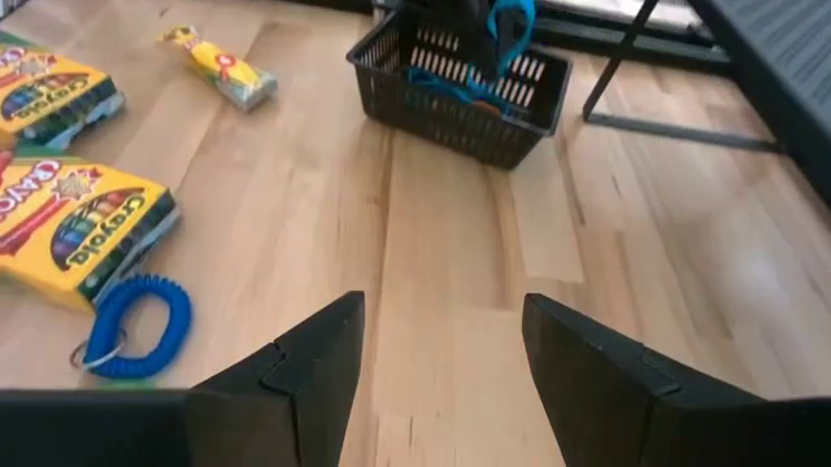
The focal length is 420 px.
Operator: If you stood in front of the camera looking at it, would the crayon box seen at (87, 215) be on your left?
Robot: no
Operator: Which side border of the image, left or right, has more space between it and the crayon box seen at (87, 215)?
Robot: right
